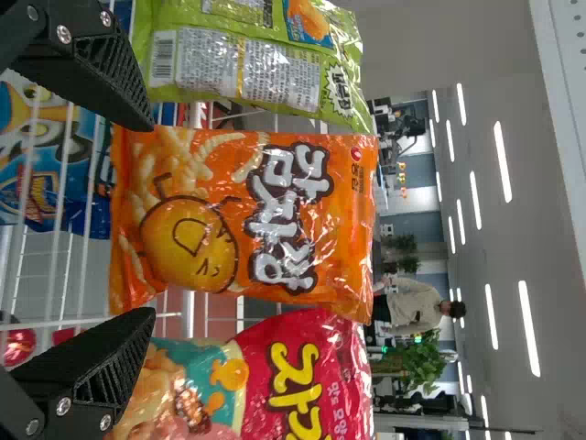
Give me the direct distance from the Gamjakkang bag at (243, 220) to the point at (245, 38). Roughly is fine.
=> 17 cm.
Give me the direct distance from the point at (150, 215) to the point at (37, 197). Roughly is fine.
=> 15 cm.
Give me the direct distance from the point at (291, 277) to the point at (150, 192). Roughly is fine.
=> 13 cm.
Give me the direct distance from the point at (146, 211) to the point at (196, 93). Roughly is fine.
=> 12 cm.
